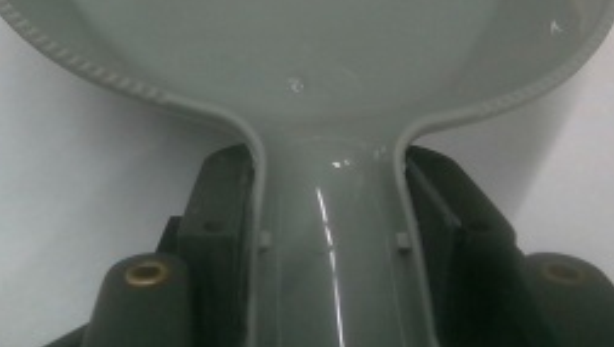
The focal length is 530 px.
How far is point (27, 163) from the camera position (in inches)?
6.24

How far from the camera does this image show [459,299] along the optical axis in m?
0.076

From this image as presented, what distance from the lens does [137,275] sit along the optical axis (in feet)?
0.224

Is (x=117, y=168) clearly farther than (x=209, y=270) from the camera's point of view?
Yes

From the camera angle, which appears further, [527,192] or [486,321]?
[527,192]

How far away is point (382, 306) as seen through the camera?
3.09 inches

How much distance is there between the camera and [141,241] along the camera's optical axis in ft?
0.507

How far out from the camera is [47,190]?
0.156 metres

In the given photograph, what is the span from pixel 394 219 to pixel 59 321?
10.5 centimetres

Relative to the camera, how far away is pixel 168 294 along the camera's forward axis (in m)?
0.063

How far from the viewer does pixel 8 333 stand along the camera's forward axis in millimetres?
139

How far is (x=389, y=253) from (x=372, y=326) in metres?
0.012

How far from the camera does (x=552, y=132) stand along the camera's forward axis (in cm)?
19.5

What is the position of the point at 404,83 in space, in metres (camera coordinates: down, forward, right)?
(-0.024, 0.142, 0.026)

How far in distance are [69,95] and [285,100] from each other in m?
0.086

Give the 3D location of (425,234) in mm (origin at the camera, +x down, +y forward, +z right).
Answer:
(9, 84, 18)

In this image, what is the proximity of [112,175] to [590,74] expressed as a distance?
0.596 feet

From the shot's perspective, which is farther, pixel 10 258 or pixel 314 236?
pixel 10 258

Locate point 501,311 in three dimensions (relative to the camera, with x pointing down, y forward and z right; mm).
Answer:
(18, 72, 25)

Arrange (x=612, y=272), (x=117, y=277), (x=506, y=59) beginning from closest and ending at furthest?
1. (x=117, y=277)
2. (x=506, y=59)
3. (x=612, y=272)

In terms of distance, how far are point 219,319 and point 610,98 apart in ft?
0.624

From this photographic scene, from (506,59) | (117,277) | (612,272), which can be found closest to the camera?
(117,277)
